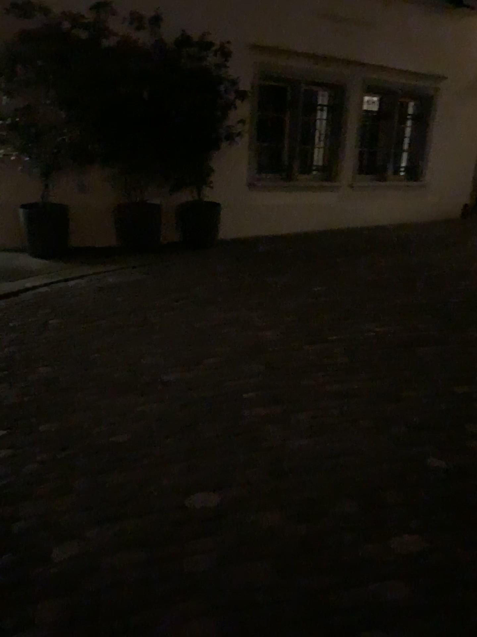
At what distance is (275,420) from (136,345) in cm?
129

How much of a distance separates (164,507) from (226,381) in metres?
1.13

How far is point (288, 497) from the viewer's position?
208 cm

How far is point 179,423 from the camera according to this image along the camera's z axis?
2.62m

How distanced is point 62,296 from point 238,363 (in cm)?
214

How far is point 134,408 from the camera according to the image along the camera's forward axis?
275 centimetres

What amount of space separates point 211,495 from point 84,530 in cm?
49

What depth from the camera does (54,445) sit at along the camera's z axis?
7.93ft

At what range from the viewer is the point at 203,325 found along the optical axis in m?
3.94

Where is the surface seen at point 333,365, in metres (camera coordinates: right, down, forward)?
(0.59, 0.33, 3.26)

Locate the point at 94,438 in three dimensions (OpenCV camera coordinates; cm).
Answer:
(-67, 59, 248)

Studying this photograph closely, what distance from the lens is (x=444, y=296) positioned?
15.4 ft

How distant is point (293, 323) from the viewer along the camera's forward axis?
400cm

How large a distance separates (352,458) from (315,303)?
2.27 metres

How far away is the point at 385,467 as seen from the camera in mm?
2254

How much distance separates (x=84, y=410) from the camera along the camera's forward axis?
272 cm

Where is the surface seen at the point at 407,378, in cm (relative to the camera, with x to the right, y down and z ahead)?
(99, 39, 309)
